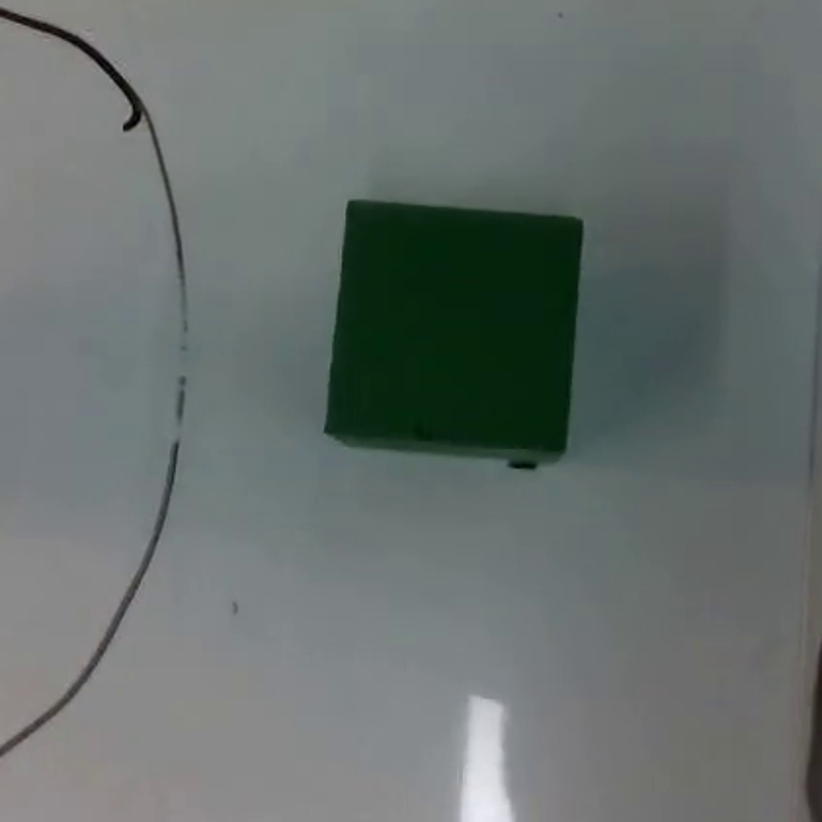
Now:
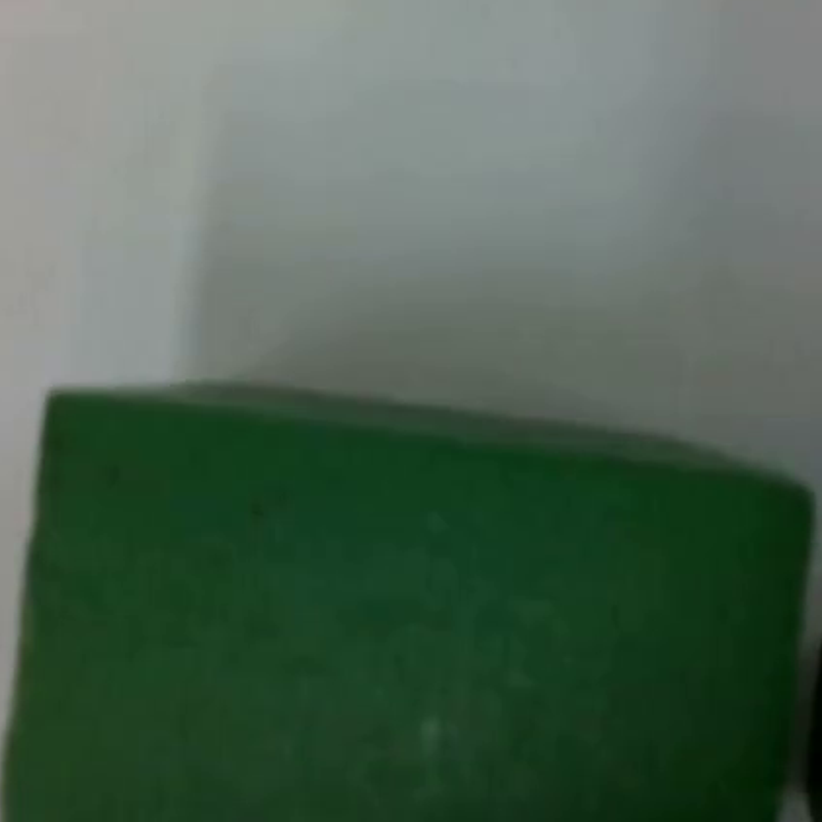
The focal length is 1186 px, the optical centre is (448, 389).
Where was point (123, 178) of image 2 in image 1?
[327, 163]
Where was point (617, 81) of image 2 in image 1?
[546, 111]
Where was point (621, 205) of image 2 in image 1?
[550, 165]
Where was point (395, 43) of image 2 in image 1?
[446, 100]
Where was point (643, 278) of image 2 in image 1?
[561, 196]
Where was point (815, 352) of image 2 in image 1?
[639, 226]
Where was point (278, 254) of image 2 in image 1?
[397, 193]
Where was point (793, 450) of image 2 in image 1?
[631, 269]
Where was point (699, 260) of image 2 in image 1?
[586, 188]
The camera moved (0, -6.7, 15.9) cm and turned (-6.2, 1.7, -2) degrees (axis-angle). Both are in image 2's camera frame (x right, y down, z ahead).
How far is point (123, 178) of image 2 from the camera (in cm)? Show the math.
Match in image 1: (327, 163)
Lens distortion: small
Corrected for the turn = (327, 163) rotated by (6.2, -1.7, 2) degrees = (298, 21)
Shift in x = 298 - 123 = 175 px
Pixels from centre = 298 - 448 = -150 px
Depth = (focal length * move right - pixels from centre * move ahead) / shift = (1186 * 0 - (-150) * 15.9) / 175 = (0 - (-2385)) / 175 = 2385 / 175 = 13.6 cm
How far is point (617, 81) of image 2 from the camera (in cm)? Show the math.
Match in image 1: (546, 111)
Lens distortion: small
Corrected for the turn = (546, 111) rotated by (6.2, -1.7, 2) degrees = (525, -25)
Shift in y = -25 - 81 = -106 px
Pixels from centre = -25 - 389 = -414 px
Depth = (focal length * move down - pixels from centre * move ahead) / shift = (1186 * (-6.7) - (-414) * 15.9) / (-106) = (-7946.2 - (-6582.6)) / (-106) = -1363.6 / (-106) = 12.9 cm
